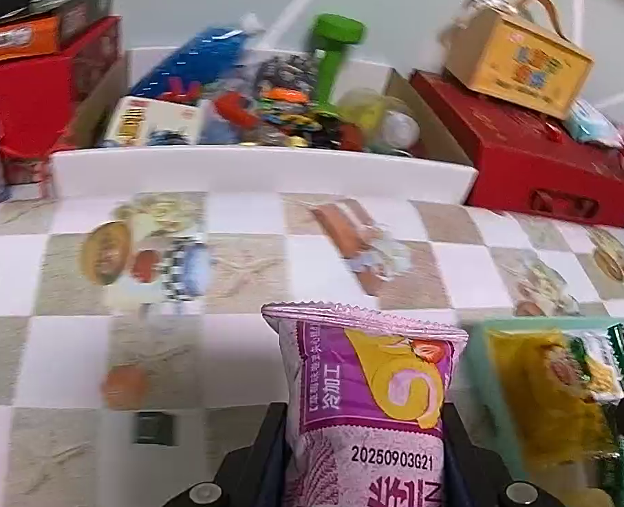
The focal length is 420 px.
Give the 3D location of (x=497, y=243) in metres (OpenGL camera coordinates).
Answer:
(0.172, 0.012, -0.367)

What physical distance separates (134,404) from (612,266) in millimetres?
476

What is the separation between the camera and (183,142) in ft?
1.402

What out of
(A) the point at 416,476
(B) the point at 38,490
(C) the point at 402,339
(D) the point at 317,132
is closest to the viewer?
(A) the point at 416,476

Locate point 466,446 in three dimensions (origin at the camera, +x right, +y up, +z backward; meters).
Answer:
(0.035, -0.044, -0.085)

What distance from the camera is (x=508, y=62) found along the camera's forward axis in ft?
1.728

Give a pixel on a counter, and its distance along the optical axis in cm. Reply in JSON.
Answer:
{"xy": [36, 404], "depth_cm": 19.9}

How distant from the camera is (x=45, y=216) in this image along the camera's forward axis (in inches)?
11.25

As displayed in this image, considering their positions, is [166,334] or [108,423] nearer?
[108,423]

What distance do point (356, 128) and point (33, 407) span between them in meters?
0.457

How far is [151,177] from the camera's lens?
34.4 cm

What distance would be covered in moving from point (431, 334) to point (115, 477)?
0.587 ft

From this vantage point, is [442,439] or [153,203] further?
[153,203]

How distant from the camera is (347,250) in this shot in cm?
32.2

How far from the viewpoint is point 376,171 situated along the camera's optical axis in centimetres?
38.4

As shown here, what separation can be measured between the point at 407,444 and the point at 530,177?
48.6 centimetres

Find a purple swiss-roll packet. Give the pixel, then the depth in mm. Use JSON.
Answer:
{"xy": [370, 453], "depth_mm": 81}

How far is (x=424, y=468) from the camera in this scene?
0.262ft

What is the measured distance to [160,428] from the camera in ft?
0.680
